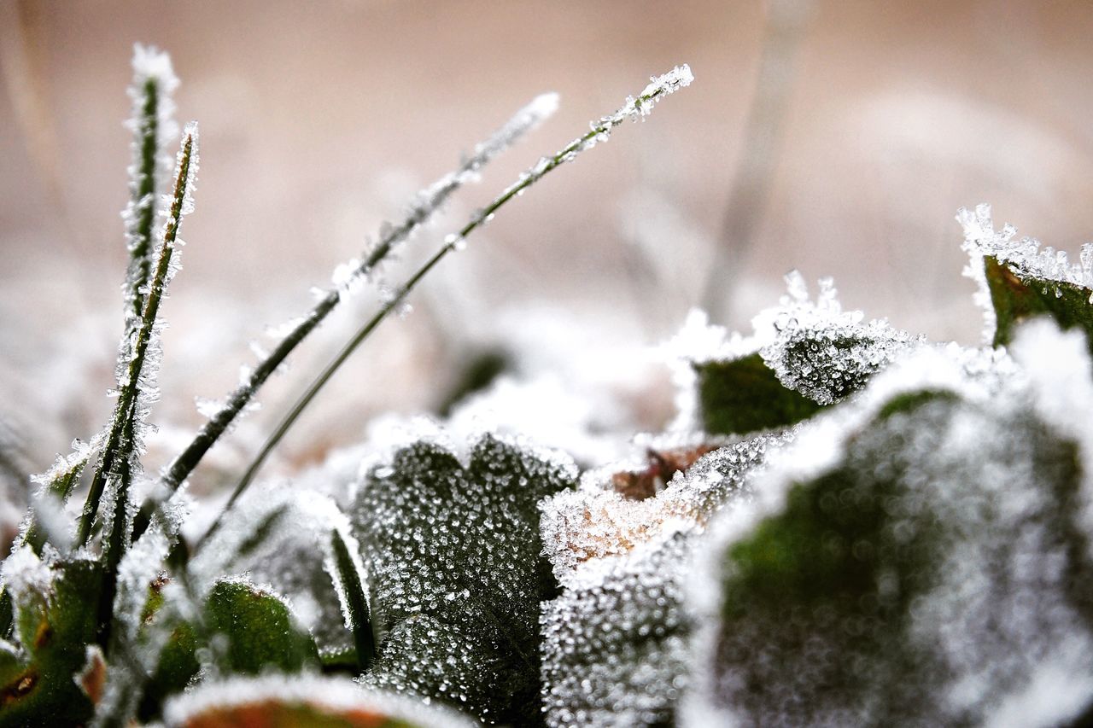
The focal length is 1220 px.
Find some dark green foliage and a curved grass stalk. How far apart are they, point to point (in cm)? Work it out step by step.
Dark green foliage: at (459, 574), depth ~ 9.8 cm
Curved grass stalk: at (457, 244), depth ~ 9.1 cm
Difference across the image ~ 2.6 cm
Depth difference = 9.8 - 9.1 = 0.7 cm
Distance = sqrt(difference across the image**2 + depth difference**2) = sqrt(2.6**2 + 0.7**2) = 2.7 cm
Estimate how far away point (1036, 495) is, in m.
0.07
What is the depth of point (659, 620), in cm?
8.1
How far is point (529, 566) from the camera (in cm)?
9.7
